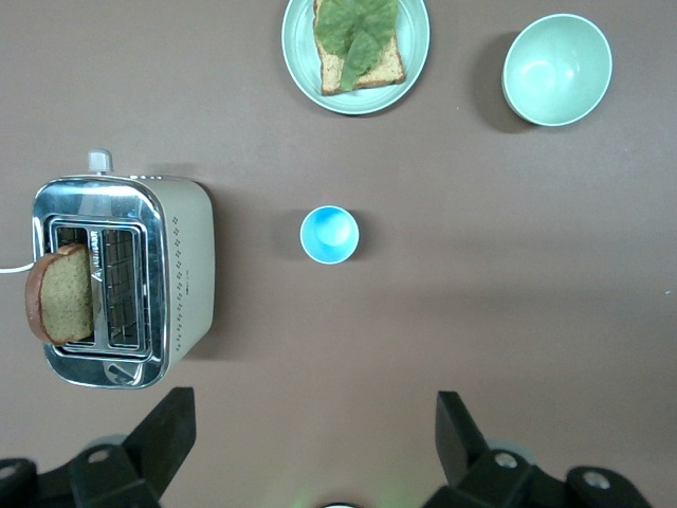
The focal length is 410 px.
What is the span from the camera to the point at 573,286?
24.52 inches

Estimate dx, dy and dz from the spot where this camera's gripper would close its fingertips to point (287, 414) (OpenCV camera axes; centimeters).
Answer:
(-8.1, 19.7, 51.6)

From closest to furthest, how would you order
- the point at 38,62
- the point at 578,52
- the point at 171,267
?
the point at 171,267 < the point at 578,52 < the point at 38,62

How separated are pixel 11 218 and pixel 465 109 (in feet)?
2.340

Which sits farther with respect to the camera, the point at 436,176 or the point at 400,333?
the point at 400,333

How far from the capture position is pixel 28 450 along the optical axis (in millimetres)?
710

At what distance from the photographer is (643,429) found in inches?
25.98

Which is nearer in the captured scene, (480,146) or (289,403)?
(480,146)

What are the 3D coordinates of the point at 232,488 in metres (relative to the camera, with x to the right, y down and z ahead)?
(-0.191, 0.401, 0.710)

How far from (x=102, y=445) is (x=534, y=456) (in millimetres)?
740

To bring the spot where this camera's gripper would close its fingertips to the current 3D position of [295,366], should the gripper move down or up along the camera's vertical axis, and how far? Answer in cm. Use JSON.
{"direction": "down", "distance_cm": 11.3}

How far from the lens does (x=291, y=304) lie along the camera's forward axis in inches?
25.46

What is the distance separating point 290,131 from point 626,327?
595 millimetres

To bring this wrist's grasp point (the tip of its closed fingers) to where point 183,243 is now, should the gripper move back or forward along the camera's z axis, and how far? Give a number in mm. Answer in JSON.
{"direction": "forward", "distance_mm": 338}

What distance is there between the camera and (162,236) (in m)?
0.454

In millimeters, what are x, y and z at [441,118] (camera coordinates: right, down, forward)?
(143, -202, 587)

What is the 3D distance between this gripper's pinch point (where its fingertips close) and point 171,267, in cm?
36.7

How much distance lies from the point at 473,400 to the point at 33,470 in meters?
0.657

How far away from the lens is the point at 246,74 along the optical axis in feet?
1.923

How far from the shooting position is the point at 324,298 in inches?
25.31

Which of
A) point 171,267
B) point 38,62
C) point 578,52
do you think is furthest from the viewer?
point 38,62

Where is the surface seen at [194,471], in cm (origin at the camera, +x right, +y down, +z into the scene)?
(-25.7, 37.0, 70.7)

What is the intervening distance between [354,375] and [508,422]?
0.867ft

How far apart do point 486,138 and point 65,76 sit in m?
0.620

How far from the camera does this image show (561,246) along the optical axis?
61.2 cm

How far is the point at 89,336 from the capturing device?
0.480m

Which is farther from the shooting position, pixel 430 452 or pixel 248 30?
pixel 430 452
